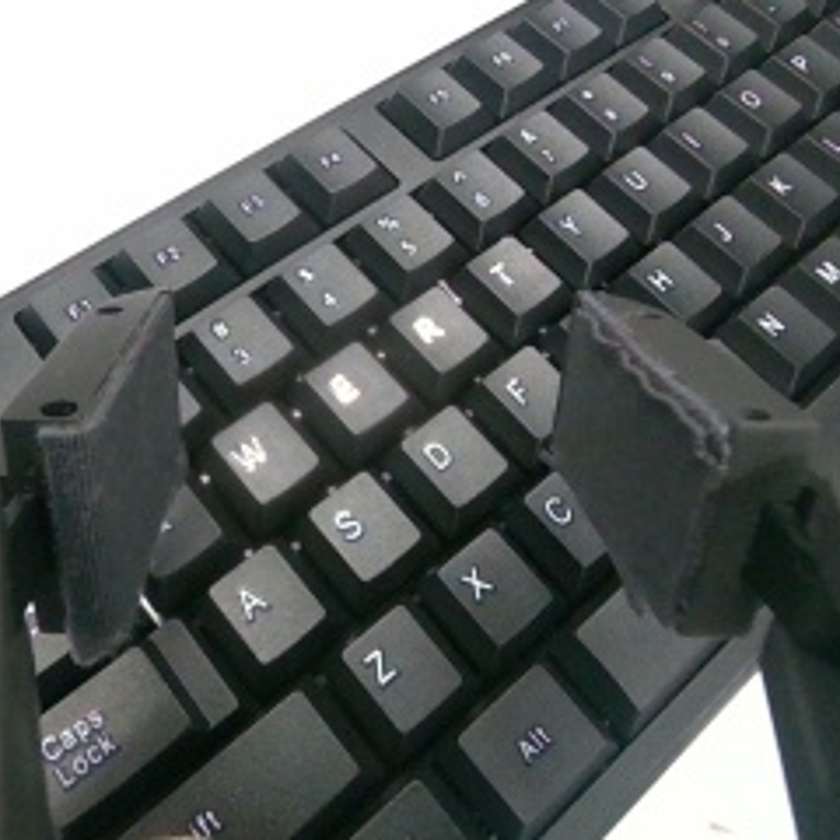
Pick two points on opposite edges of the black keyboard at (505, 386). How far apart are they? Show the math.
True size ≈ 13.0 cm
Endpoints: (344, 105), (699, 725)
Apparent size = √((699 - 344)² + (725 - 105)²) = 714 px
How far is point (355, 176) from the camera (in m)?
0.145
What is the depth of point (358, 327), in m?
0.134
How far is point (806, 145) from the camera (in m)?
0.156
